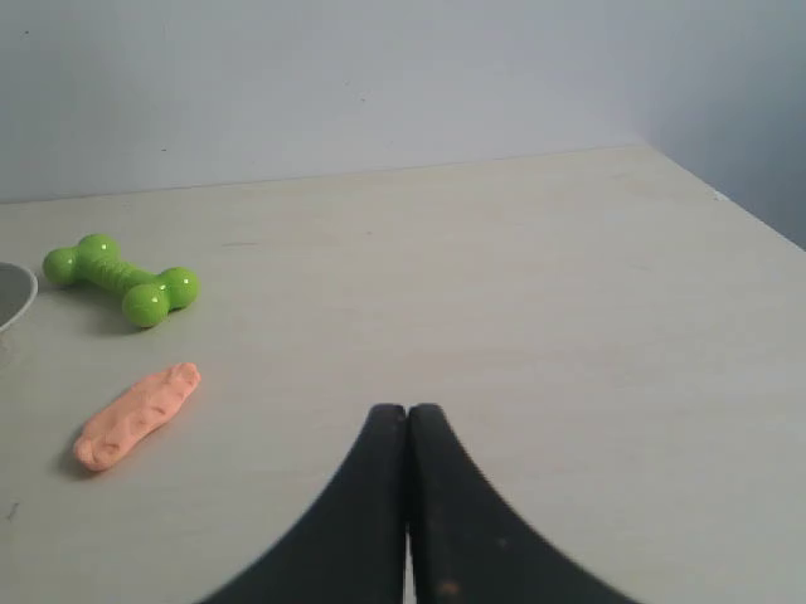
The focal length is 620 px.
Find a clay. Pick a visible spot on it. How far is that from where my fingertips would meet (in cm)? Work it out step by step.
Where the fingertips would meet: at (409, 452), depth ≈ 12.0 cm
Clay: at (136, 417), depth ≈ 36.5 cm
Ahead = object depth - fingertip depth = 36.5 - 12.0 = 24.5 cm
Right of the fingertips ≈ -15.6 cm
Down from the fingertips ≈ 4.7 cm
Straight-line distance = sqrt(ahead^2 + right^2 + down^2) = sqrt(24.5^2 + (-15.6)^2 + 4.7^2) = 29.4 cm
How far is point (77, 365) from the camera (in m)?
0.424
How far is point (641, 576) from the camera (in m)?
0.284
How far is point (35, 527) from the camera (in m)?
0.317
